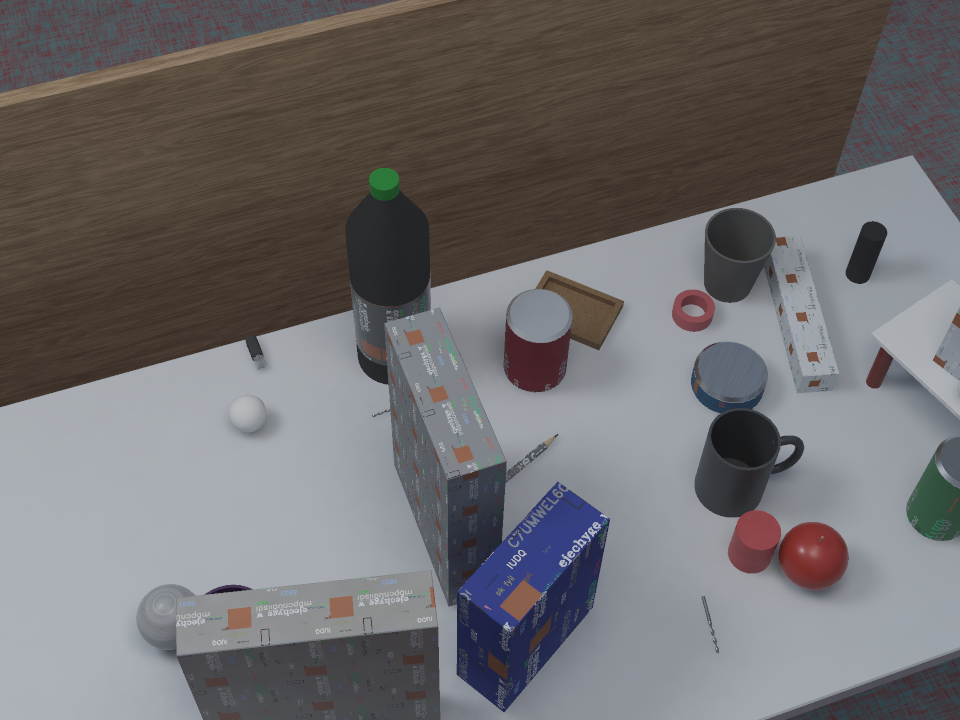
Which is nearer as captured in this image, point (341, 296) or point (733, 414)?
point (733, 414)

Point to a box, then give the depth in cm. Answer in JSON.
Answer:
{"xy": [314, 650], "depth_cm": 117.6}

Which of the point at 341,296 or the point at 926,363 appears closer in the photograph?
the point at 926,363

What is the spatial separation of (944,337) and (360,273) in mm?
635

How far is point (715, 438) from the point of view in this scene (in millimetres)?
1543

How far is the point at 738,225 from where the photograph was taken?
5.568 feet

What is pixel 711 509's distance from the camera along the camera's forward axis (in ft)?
5.099

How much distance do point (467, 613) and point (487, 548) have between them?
0.118 m

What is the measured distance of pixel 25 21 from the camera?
317.7 cm

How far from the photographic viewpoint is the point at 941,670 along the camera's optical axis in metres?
2.345

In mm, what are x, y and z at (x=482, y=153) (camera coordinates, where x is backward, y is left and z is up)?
(-1786, -3, 262)

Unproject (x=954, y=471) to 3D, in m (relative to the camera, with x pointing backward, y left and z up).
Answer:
(-1.451, -0.488, -0.115)

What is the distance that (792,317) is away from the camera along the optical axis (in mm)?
1662

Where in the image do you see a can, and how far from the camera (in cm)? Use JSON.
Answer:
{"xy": [537, 340], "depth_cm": 155.2}

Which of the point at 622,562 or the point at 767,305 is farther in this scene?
the point at 767,305

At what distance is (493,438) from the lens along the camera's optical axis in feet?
4.221

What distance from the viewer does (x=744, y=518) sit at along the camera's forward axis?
58.66 inches

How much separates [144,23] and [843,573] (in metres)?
2.272

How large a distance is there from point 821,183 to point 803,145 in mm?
202
